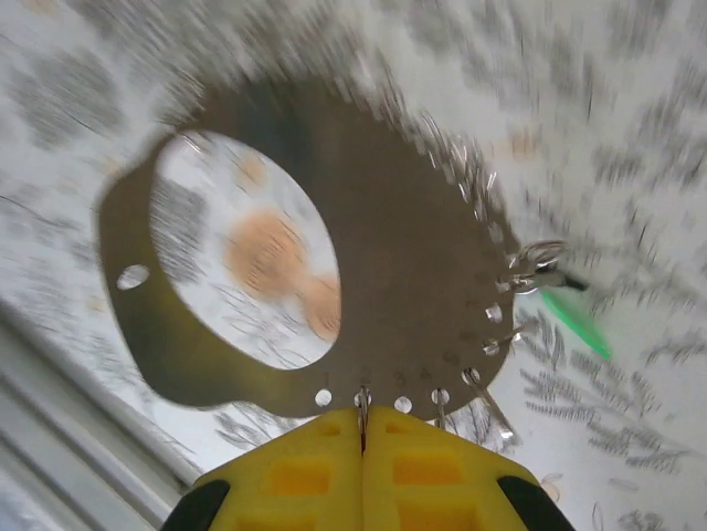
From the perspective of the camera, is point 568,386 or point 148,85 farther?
point 148,85

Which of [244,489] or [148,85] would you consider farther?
[148,85]

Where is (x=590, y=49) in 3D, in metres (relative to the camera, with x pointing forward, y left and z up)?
(0.167, -0.092, 0.085)

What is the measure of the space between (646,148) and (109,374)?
0.273m

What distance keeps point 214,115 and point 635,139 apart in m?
0.182

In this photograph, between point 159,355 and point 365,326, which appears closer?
point 365,326

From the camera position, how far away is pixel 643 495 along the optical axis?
17.3 centimetres

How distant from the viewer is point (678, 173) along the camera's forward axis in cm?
16.3

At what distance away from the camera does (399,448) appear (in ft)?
0.235

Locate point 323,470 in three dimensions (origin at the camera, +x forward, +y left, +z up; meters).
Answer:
(0.070, 0.005, -0.033)

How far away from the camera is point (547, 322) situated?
177 mm

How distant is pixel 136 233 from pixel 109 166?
3.8 centimetres

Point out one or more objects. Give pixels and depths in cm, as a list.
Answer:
- green key [577, 322]: 17.5 cm

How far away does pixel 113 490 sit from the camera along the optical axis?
0.773 ft

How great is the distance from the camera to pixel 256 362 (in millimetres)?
209

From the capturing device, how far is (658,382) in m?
0.169

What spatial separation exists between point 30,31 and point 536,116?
260mm

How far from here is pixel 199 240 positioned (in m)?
0.212
